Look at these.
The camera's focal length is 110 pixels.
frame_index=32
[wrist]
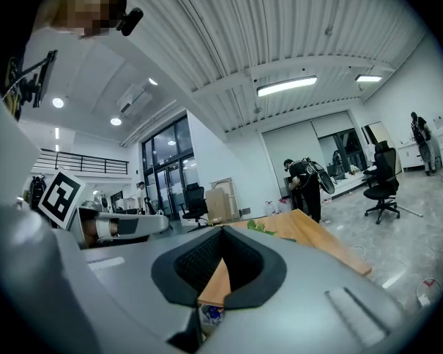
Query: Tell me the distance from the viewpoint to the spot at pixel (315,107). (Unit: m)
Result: about 2.48 m
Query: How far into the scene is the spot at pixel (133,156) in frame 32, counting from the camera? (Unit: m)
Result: about 5.26 m
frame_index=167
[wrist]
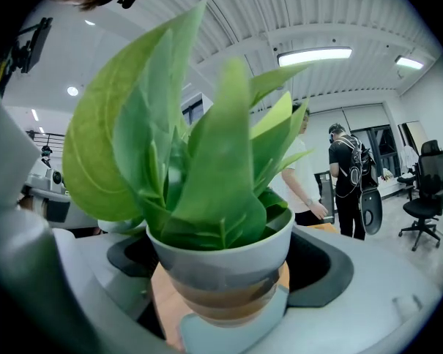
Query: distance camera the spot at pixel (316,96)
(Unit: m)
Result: about 1.87 m
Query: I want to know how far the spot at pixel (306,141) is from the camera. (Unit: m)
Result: about 2.27 m
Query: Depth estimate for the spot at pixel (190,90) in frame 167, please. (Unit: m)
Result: about 3.55 m
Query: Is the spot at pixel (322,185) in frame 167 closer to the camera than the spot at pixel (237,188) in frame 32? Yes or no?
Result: yes
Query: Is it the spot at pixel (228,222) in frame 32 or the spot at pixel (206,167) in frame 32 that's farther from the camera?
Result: the spot at pixel (206,167) in frame 32
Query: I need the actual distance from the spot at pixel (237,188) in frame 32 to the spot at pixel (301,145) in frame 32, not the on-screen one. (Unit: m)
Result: about 2.45 m
